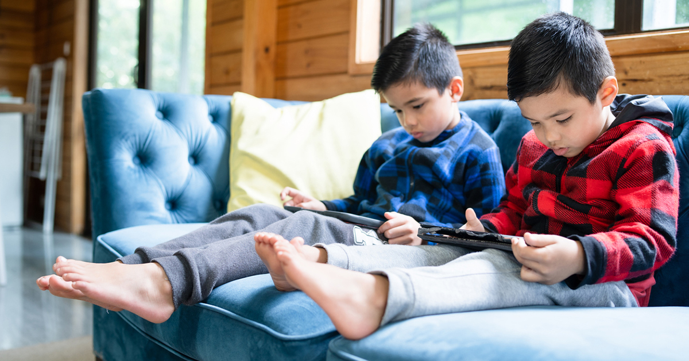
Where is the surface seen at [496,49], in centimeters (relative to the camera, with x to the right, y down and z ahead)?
(44, -38, 145)

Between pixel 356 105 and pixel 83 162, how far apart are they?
2890 millimetres

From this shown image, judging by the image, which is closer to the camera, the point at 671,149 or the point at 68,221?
the point at 671,149

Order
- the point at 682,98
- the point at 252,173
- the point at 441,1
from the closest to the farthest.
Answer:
1. the point at 682,98
2. the point at 252,173
3. the point at 441,1

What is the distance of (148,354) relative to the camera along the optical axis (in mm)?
1038

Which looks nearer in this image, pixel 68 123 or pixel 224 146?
pixel 224 146

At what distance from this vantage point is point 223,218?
103cm

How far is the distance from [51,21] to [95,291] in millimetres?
4091

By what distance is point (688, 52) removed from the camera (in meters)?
1.09

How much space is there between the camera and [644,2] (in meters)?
1.27

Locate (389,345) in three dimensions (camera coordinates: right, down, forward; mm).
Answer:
(53, 195, 589)

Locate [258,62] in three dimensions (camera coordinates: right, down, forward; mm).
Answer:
(-375, -513, 2170)

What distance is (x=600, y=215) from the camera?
0.81 metres

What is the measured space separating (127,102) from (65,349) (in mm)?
762

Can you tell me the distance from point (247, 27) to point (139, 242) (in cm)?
133

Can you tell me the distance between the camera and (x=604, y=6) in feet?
4.42

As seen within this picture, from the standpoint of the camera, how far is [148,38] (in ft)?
10.3

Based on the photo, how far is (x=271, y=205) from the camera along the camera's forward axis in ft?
3.48

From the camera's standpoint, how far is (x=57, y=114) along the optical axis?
3764 mm

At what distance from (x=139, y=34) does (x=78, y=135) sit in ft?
3.14

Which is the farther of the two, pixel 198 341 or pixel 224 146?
pixel 224 146

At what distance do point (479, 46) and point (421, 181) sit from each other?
70 centimetres

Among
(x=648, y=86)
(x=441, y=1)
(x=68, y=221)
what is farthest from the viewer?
(x=68, y=221)
